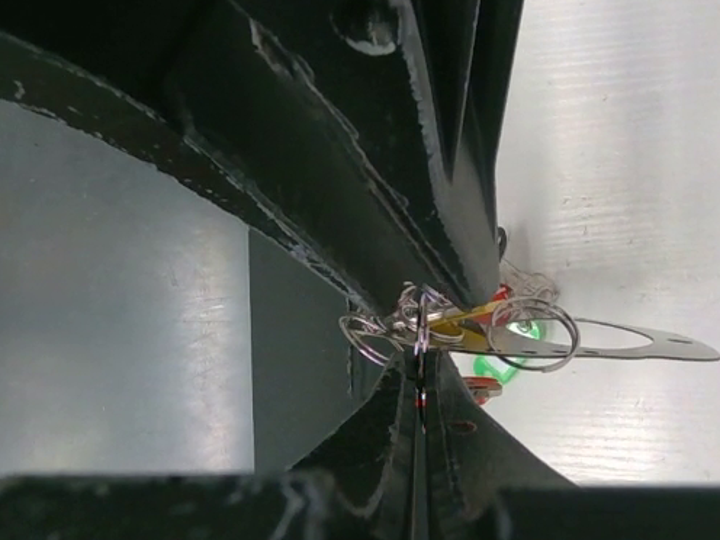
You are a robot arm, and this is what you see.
What's the camera depth reading for the point at (142,381)? A rough figure will do. Answer: 44 centimeters.
Range to the point at (134,190)? A rough figure will do. Answer: It's 45 centimeters away.
Compute the norm of the vector from the point at (86,273) to the point at (134,190). A rough figure will do. Answer: 7 centimeters
Which has the larger distance to the camera, the point at (68,404) or the point at (439,367)? Answer: Farther: the point at (68,404)
Let me know the depth of the point at (186,357). A rough figure will do. Answer: About 43 centimeters from the camera.
Find the depth of the point at (137,295). A rough figure will do. Answer: Close to 44 centimeters.
